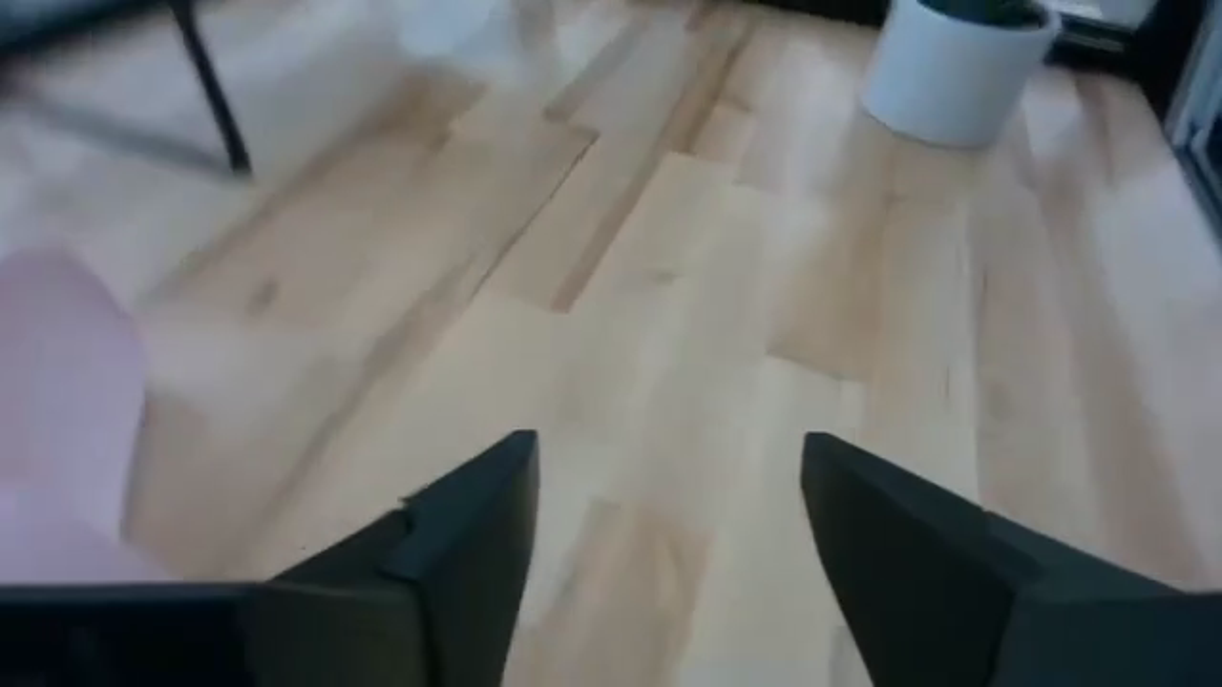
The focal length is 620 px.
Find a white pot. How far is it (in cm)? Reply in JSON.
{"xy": [955, 69], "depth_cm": 38.2}
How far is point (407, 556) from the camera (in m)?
0.062
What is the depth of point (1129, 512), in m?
0.235
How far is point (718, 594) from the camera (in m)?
0.203
